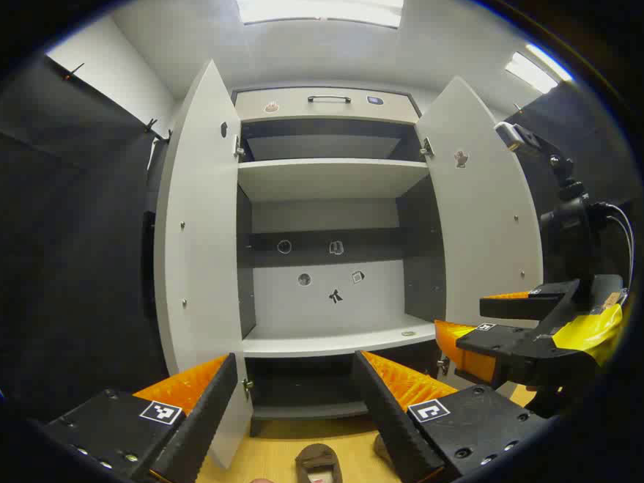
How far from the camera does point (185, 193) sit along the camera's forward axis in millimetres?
247

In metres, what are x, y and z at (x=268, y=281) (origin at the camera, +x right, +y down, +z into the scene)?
(-0.165, 0.142, 0.703)

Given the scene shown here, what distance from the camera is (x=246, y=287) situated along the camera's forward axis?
59.0 centimetres

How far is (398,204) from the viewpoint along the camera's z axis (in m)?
0.795

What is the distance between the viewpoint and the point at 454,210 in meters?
0.464

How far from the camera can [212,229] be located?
333 mm

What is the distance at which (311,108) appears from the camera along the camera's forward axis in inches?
23.10

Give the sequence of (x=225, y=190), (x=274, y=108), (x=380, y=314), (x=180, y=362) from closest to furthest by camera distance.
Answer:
(x=180, y=362) < (x=225, y=190) < (x=274, y=108) < (x=380, y=314)

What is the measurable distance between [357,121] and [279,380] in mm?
890

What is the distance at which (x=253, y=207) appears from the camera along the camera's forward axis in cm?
75.4

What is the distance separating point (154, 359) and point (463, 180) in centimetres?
130.9

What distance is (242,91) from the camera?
0.578 metres

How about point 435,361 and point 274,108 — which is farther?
point 274,108

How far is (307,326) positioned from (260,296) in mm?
183

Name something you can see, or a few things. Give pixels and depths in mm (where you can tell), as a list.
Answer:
- handle (330, 97): 603 mm
- cabinet (331, 181): 636 mm
- wooden floor (272, 448)
- back panel (331, 298): 716 mm

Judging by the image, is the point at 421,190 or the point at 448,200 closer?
the point at 448,200

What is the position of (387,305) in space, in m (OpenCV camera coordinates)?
(0.222, 0.239, 0.729)

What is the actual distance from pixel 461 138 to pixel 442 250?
30.2 cm
